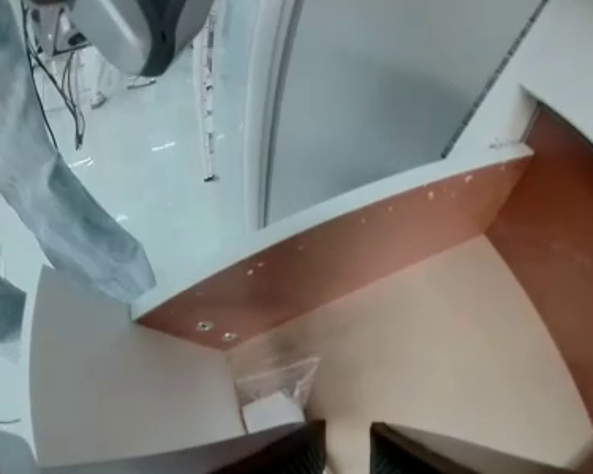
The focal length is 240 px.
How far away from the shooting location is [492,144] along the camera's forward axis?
0.411 feet

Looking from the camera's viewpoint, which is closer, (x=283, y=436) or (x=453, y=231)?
(x=283, y=436)

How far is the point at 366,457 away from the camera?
0.122 metres

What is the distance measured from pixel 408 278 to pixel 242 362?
0.167m

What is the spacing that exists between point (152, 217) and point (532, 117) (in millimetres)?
695

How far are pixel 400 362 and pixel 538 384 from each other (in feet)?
0.410

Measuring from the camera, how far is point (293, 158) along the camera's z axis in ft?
1.623

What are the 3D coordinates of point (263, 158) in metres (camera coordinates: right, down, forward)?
(-0.059, -0.136, 0.430)

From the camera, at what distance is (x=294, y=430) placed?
0.258 feet

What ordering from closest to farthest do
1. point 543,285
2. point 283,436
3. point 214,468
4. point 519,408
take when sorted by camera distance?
1. point 214,468
2. point 283,436
3. point 519,408
4. point 543,285

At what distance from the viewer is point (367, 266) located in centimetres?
17.4

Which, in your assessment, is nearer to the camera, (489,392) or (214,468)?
(214,468)

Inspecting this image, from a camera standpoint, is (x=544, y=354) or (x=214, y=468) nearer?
(x=214, y=468)

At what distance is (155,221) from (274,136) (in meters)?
0.372

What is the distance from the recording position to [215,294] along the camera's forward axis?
14.1cm

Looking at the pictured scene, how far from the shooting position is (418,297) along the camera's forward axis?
0.586 feet

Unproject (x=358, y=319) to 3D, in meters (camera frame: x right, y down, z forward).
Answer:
(0.050, 0.068, 0.184)

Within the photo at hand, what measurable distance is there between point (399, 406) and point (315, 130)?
1.536 feet

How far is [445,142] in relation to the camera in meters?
0.581

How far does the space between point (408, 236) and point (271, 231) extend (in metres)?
0.096

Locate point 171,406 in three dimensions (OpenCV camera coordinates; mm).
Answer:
(-81, 94, 115)

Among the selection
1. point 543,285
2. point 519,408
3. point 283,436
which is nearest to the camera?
point 283,436

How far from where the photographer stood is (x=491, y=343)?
137 millimetres
